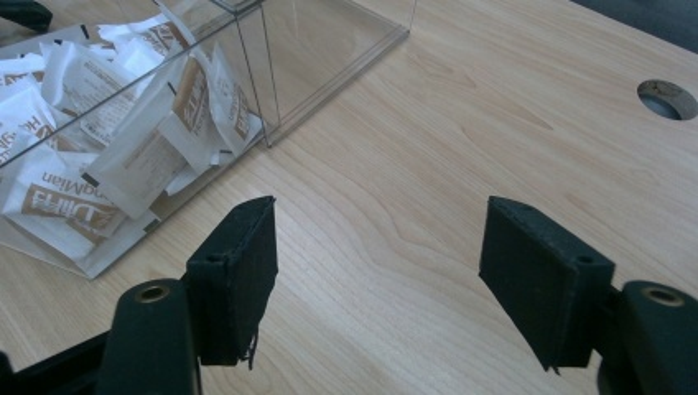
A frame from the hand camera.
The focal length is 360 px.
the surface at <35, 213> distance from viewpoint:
17.7 cm
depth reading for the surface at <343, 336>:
20.5 cm
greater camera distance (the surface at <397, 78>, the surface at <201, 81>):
the surface at <397, 78>
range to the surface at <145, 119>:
18.9 cm
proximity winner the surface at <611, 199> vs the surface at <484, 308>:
the surface at <484, 308>
